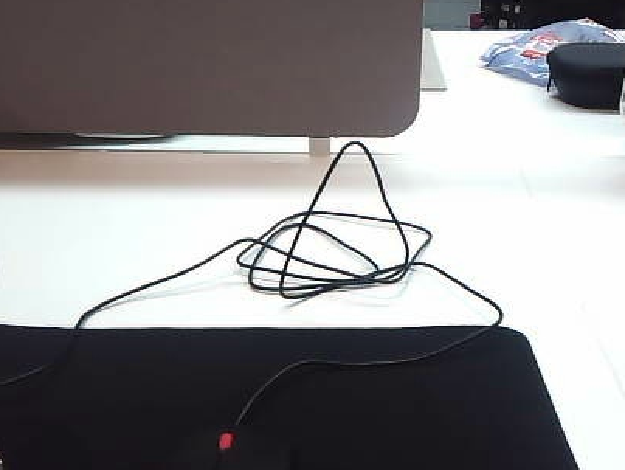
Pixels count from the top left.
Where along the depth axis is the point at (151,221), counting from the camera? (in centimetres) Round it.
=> 59 cm or so.
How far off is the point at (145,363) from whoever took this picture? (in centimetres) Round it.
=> Depth: 40 cm.
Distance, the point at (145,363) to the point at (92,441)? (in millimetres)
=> It's about 65 mm.
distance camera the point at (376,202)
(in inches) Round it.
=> 24 in from the camera.
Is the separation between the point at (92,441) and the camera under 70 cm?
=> Yes
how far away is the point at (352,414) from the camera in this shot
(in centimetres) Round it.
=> It's about 36 cm away.
